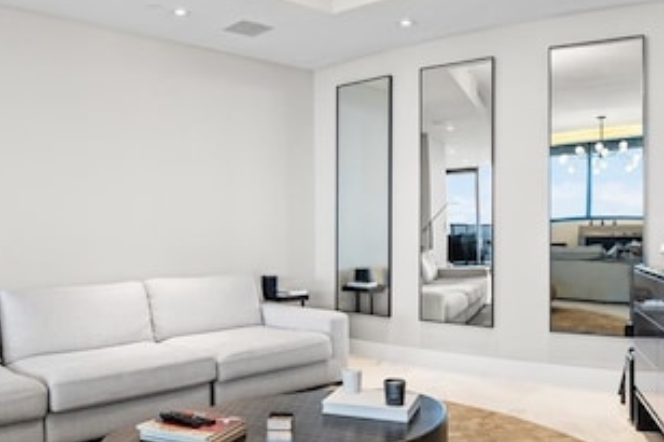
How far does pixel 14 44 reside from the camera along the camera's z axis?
4.43 meters

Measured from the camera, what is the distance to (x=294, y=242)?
245 inches

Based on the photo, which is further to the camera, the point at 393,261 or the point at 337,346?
the point at 393,261

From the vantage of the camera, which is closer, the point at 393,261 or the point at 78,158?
the point at 78,158

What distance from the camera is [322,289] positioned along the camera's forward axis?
6.35 metres

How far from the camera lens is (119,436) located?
269cm

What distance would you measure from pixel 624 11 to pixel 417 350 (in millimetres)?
3049

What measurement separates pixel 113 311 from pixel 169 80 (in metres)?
2.01

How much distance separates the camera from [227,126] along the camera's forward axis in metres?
5.71

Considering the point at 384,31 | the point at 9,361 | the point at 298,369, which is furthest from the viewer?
the point at 384,31

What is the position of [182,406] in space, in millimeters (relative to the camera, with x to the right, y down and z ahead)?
(-892, 1100, 3837)

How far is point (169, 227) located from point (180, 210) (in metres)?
0.17

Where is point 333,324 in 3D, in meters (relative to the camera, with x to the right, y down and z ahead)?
(0.00, 0.76, 4.79)

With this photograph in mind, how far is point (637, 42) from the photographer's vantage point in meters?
4.85

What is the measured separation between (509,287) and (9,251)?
371 centimetres

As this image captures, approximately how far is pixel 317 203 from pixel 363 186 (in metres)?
0.52

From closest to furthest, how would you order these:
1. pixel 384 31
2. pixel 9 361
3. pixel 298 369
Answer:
pixel 9 361
pixel 298 369
pixel 384 31

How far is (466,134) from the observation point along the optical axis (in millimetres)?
5508

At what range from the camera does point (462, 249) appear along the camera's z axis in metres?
5.51

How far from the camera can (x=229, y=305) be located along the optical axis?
4.98m

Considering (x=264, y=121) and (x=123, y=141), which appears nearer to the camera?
(x=123, y=141)

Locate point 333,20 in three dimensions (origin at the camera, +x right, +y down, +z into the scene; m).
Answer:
(0.00, -1.50, 5.03)

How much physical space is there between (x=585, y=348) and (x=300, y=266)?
259 centimetres
